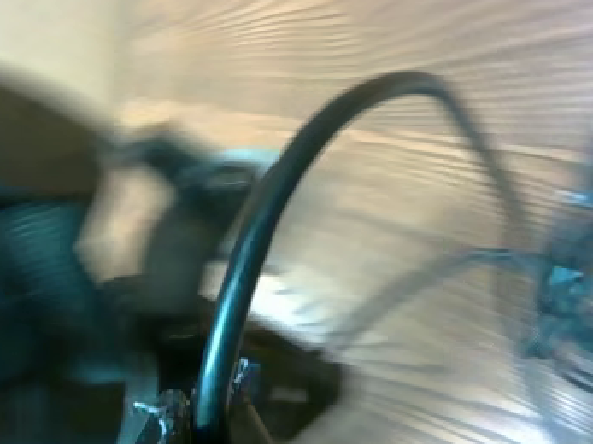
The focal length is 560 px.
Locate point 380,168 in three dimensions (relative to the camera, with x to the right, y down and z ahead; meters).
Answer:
(0.066, -0.044, 0.467)

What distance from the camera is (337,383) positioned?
10.23 inches

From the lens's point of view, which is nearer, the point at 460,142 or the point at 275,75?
the point at 460,142

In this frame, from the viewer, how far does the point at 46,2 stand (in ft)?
2.579

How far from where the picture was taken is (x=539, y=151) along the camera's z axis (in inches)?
14.69

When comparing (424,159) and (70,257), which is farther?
(424,159)

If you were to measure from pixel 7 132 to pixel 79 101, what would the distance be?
0.793 metres

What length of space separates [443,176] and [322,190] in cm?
12.6

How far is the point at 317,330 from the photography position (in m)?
0.518

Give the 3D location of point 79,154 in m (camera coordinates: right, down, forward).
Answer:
(-0.050, -0.016, 0.123)

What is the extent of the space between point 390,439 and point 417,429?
30 mm

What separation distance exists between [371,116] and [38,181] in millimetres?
393

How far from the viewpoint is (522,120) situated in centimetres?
38.2

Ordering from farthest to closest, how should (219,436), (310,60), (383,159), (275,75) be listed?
(275,75) → (310,60) → (383,159) → (219,436)

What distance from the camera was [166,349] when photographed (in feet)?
0.612

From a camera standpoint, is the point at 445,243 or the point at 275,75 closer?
the point at 445,243

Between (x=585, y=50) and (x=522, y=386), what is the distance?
0.694 feet

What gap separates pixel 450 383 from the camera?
1.364 ft

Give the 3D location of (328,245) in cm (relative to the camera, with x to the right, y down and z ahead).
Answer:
(2.7, 2.1, 50.9)

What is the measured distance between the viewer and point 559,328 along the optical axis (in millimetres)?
362

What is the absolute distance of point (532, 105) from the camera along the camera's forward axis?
37.7cm

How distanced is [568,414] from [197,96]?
51.4 centimetres

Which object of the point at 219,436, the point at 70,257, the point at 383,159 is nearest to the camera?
the point at 219,436
